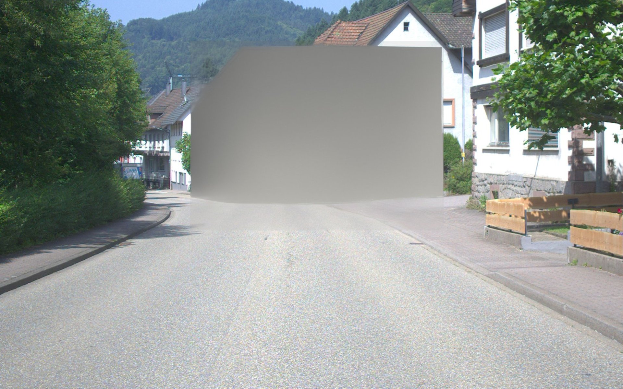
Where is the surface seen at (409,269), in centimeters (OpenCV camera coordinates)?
(165, 130, 1830)

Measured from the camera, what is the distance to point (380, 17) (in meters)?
75.0

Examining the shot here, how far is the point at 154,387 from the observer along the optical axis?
26.6 feet

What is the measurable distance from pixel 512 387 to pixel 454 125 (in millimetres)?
61660

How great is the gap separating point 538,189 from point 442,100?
38761mm

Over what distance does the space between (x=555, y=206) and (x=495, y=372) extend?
16764 millimetres

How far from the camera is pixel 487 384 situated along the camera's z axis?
825 centimetres

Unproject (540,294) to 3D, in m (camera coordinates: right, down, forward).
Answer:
(2.92, 1.31, 14.07)

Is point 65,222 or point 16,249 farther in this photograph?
point 65,222

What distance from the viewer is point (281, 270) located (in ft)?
58.4

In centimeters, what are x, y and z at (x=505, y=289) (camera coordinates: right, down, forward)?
(270, 136, 1535)

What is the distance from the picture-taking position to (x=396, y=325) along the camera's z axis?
11452mm

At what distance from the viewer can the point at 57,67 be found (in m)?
28.3

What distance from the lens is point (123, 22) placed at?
6179cm

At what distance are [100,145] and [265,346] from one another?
3707cm

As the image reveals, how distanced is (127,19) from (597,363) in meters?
55.1

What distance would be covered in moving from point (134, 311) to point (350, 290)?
10.6 ft

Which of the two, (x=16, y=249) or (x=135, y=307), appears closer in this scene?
(x=135, y=307)

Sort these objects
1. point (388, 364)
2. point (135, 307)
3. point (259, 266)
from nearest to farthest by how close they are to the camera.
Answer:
point (388, 364)
point (135, 307)
point (259, 266)

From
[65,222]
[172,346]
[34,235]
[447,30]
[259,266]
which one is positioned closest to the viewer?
[172,346]

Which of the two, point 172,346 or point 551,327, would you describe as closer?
point 172,346

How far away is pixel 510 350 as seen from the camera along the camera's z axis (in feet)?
32.6

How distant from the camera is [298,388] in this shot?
8011mm
